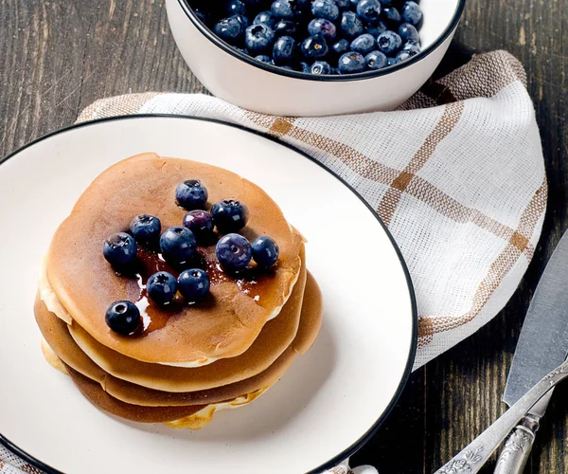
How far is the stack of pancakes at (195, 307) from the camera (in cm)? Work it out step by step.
Edge pixels: (35, 294), (321, 294)
Physical size ≈ 12.0 cm
Apparent size = 321 - 35 = 286 px
Focal length ≈ 1750 px
Depth = focal length · physical size / apparent size = 1750 · 12.0 / 286 = 73.4 cm
